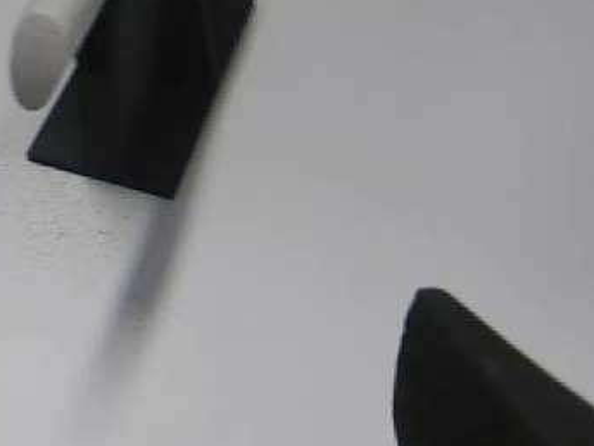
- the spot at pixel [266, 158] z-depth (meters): 0.429
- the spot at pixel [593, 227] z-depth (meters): 0.431
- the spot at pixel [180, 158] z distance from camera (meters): 0.417
